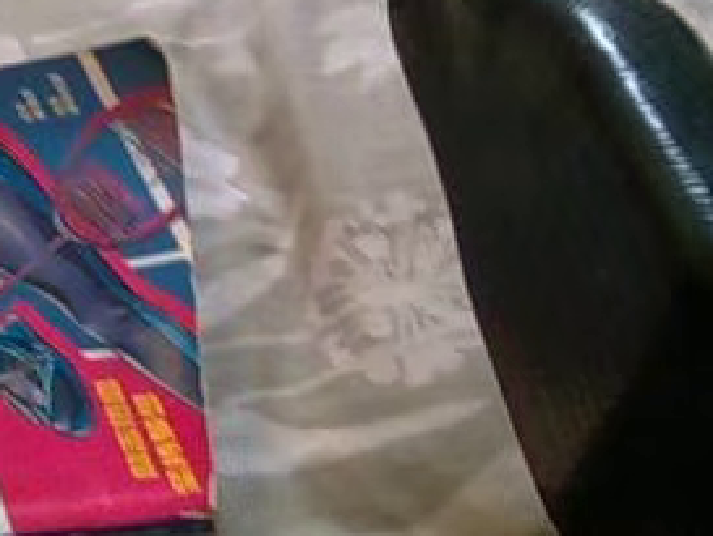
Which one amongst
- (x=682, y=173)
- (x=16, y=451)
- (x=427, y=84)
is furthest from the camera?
(x=16, y=451)

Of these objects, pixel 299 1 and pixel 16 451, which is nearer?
pixel 16 451

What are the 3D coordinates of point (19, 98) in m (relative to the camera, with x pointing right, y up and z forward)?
(-0.104, 0.051, 0.308)

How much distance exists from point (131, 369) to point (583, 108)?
0.220 metres

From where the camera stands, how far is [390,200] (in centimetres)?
31.9

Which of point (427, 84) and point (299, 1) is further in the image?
point (299, 1)

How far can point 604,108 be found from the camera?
6.7 centimetres

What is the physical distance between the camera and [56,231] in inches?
11.38

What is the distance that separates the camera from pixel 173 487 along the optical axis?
0.260m

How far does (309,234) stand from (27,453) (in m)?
0.103

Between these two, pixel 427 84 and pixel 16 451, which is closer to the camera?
pixel 427 84

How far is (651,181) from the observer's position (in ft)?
0.211

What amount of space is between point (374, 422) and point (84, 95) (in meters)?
0.128

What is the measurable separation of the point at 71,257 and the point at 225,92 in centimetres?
8.4

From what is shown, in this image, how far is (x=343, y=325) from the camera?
0.298 metres

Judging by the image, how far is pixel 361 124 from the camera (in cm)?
33.3

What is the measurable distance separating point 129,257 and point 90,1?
11.9cm

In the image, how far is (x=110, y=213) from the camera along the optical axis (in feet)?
0.961

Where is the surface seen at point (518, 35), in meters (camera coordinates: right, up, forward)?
(0.011, 0.016, 0.075)

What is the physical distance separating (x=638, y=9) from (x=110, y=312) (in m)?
0.225

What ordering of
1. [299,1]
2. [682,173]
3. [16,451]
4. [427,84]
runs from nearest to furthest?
[682,173], [427,84], [16,451], [299,1]

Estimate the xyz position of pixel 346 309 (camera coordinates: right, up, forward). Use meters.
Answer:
(-0.004, -0.011, 0.300)

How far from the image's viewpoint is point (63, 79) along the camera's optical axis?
30.9 cm
